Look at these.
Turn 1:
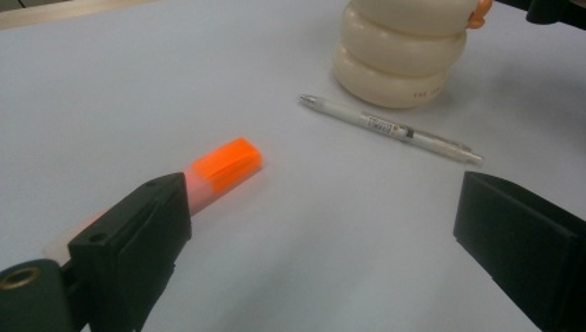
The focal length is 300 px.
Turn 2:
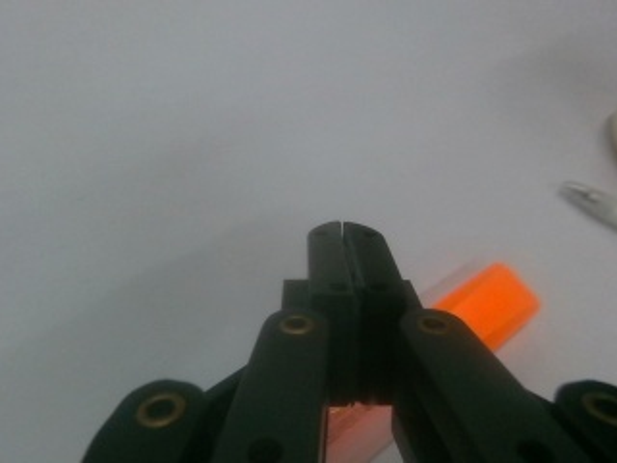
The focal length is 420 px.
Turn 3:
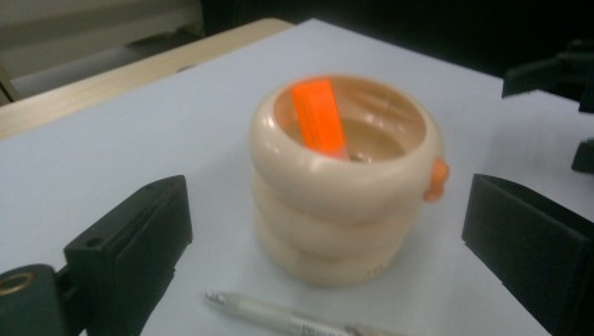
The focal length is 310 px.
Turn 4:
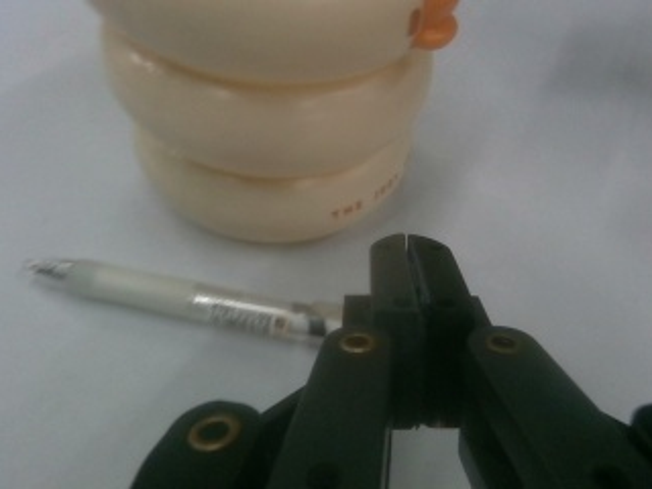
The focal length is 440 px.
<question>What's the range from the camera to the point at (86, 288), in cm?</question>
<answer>14.1 cm</answer>
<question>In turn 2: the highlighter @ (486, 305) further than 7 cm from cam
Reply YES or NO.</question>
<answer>YES</answer>
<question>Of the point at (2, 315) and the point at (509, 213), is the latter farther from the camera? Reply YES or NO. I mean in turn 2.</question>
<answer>YES</answer>
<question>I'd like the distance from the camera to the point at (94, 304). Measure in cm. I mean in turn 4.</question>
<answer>14.4 cm</answer>
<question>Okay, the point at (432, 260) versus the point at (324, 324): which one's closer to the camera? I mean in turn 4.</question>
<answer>The point at (432, 260)</answer>
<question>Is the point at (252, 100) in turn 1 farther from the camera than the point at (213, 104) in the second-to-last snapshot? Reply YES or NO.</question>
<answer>NO</answer>
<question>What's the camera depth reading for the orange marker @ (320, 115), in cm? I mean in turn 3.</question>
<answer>16.9 cm</answer>
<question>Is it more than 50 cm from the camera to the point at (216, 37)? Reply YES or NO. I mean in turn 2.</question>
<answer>NO</answer>
